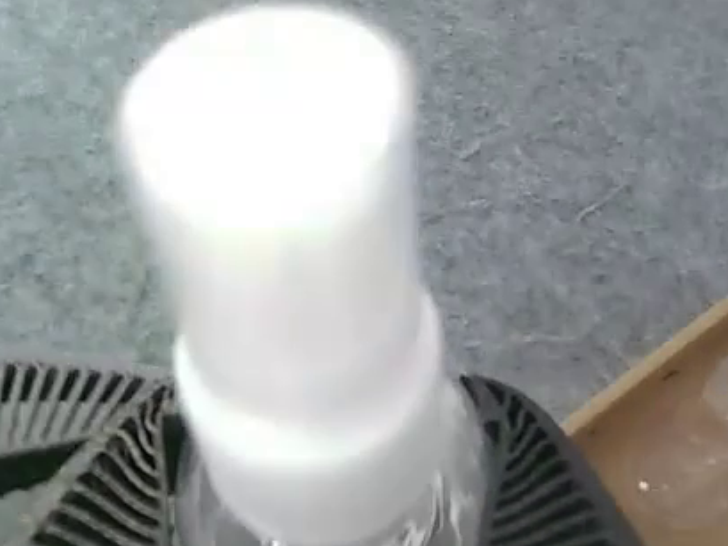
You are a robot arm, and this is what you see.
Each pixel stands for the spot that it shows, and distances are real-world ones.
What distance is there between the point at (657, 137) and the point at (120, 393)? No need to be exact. ~31cm
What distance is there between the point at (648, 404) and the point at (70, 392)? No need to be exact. ~24cm
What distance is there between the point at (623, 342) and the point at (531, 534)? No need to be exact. ~25cm
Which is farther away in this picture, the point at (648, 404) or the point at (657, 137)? the point at (657, 137)
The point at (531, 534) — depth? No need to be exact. ~9cm
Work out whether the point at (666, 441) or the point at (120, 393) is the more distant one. the point at (666, 441)
